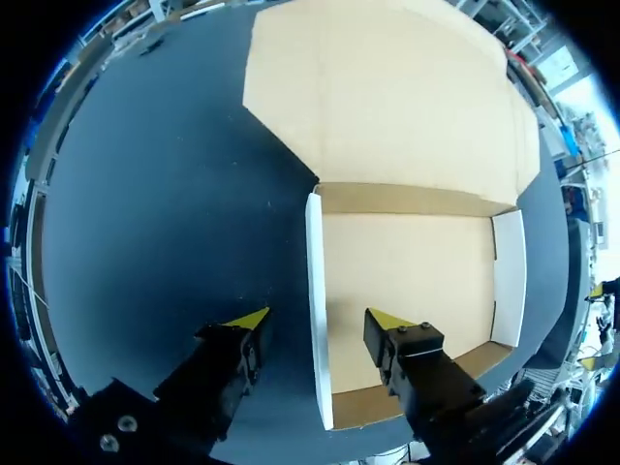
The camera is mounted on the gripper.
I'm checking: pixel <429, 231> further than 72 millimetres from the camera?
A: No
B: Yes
B
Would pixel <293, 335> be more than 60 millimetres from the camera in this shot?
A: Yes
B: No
A
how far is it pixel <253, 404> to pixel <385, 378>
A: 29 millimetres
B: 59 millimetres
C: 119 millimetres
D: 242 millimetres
C
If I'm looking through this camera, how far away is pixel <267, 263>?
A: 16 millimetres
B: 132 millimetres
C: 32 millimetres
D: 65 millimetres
B
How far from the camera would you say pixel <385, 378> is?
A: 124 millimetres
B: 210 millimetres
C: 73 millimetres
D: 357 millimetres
C
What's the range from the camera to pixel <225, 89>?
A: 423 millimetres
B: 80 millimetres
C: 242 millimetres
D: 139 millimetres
D
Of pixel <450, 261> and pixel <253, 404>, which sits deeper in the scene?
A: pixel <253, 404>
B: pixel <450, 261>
B
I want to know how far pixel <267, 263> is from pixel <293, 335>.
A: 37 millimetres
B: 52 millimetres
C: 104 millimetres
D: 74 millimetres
B
